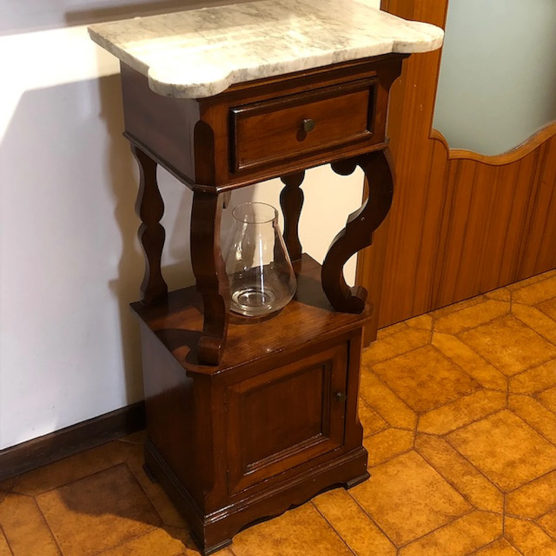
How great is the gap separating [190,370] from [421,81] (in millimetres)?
1122

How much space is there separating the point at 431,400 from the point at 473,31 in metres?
1.09

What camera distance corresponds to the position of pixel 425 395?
2.33 m

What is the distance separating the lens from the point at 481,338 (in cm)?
259

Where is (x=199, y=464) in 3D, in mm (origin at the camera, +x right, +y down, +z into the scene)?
(-178, 420, 1767)

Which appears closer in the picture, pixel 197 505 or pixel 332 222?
pixel 197 505

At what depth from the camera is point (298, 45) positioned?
1.38m

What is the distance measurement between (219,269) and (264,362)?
277 mm

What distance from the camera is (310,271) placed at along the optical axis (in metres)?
1.98

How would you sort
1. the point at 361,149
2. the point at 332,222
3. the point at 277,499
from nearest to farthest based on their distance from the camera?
the point at 361,149 < the point at 277,499 < the point at 332,222

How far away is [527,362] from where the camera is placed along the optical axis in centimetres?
248

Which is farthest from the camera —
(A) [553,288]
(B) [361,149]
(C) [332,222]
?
(A) [553,288]

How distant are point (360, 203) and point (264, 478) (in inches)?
33.4

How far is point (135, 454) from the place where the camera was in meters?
2.11

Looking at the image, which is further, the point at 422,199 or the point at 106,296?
the point at 422,199

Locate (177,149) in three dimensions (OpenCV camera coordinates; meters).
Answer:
(-0.18, -0.24, 1.44)

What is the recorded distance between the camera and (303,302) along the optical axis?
72.9 inches

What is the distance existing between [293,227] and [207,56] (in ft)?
2.44

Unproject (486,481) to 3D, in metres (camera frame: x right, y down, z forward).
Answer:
(0.54, 0.53, 2.03)

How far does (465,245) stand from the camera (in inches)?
104

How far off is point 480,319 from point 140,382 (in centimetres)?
120

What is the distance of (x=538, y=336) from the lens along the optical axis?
2.60 metres
